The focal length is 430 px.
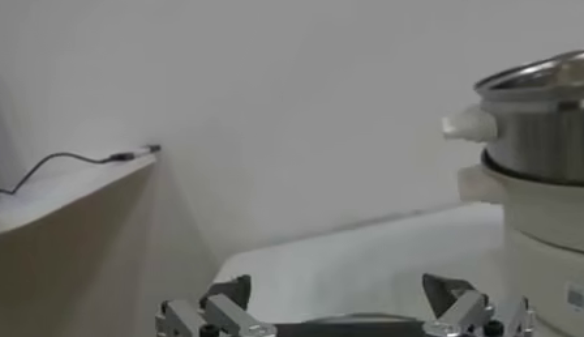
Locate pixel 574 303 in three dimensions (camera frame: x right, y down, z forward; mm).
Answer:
(219, 105, 318)

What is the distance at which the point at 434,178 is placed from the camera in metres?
0.712

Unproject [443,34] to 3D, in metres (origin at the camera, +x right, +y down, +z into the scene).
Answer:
(0.236, -0.207, 0.664)

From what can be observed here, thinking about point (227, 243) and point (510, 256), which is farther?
point (227, 243)

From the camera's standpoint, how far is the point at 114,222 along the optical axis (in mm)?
807

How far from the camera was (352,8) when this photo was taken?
0.675m

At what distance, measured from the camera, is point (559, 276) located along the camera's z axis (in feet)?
1.068

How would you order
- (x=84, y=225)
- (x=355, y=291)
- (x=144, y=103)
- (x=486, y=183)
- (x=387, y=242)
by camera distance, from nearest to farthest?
(x=486, y=183) < (x=355, y=291) < (x=387, y=242) < (x=144, y=103) < (x=84, y=225)

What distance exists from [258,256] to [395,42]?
416mm

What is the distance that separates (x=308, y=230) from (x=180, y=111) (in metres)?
0.301

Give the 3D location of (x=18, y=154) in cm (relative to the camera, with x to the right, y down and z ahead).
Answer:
(-49.9, -2.4, 80.7)

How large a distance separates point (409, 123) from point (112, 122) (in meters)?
0.511

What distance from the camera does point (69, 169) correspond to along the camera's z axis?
0.781m

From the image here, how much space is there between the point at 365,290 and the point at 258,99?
0.363 meters

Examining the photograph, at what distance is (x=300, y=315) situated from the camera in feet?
1.681

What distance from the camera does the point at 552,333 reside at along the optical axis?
35.4 cm

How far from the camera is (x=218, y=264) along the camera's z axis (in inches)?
31.43

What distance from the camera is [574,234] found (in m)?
0.307

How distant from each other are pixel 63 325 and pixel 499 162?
87.2cm

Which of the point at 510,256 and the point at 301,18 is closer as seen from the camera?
the point at 510,256

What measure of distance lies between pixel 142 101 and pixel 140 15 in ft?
0.457

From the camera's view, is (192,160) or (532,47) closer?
(532,47)

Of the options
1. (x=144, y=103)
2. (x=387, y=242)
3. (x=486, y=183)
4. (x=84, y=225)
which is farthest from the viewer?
(x=84, y=225)
